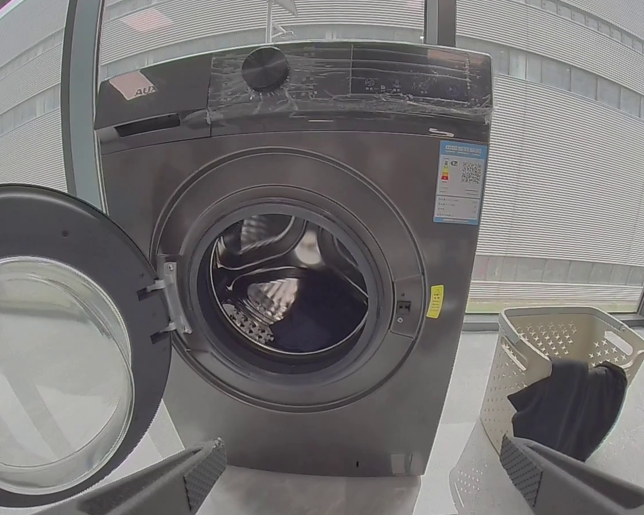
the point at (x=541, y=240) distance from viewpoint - 113.3 centimetres
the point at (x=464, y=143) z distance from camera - 35.6 centimetres
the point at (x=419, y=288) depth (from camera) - 42.7 centimetres
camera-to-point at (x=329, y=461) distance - 56.1 centimetres
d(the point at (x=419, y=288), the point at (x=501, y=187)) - 95.4 centimetres
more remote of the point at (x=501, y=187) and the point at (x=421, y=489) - the point at (x=501, y=187)
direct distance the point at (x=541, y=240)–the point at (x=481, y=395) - 78.7 centimetres
